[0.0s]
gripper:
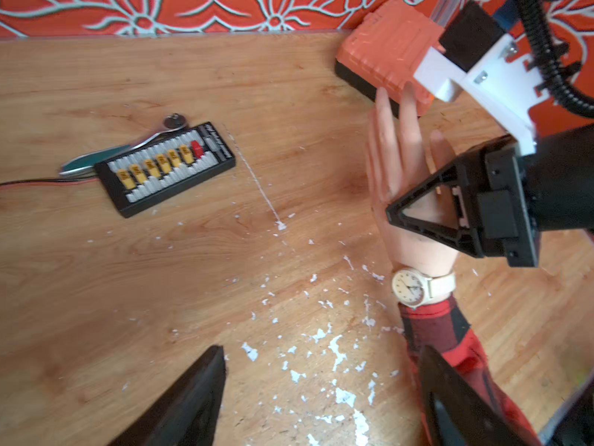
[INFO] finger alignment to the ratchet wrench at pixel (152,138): left 0.217 metres, up 0.025 metres
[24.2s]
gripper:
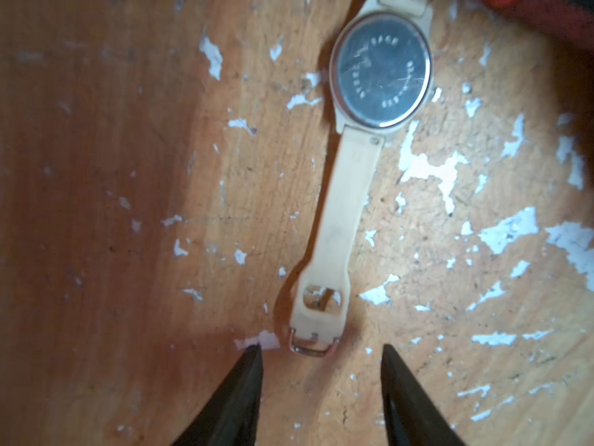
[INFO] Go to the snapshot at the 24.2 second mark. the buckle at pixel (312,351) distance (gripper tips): 0.014 metres
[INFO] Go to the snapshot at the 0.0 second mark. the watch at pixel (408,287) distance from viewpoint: 0.242 metres
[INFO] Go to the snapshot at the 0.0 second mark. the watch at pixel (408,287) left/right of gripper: right
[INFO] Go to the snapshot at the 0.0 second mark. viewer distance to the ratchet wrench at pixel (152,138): 0.324 metres
